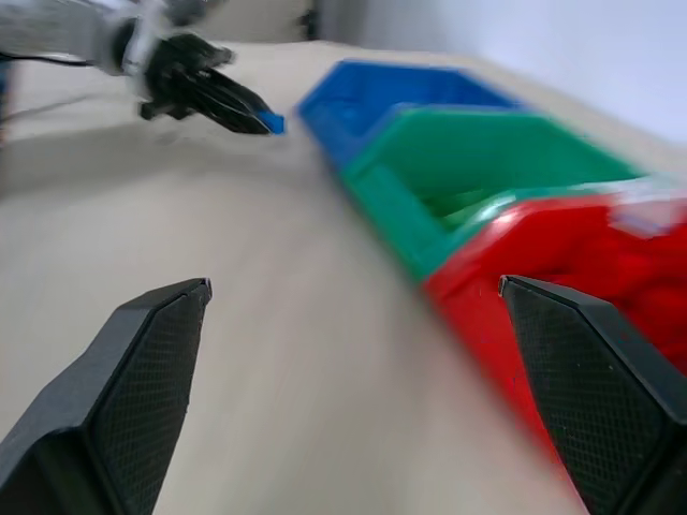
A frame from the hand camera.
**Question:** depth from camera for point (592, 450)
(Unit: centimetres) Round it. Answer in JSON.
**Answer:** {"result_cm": 7}

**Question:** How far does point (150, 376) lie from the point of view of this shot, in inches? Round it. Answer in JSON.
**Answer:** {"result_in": 3}

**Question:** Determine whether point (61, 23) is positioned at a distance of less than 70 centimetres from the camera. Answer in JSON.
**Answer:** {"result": true}

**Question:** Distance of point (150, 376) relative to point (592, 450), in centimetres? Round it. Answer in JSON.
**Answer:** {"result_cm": 7}

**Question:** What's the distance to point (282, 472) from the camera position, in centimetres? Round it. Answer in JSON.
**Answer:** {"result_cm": 16}

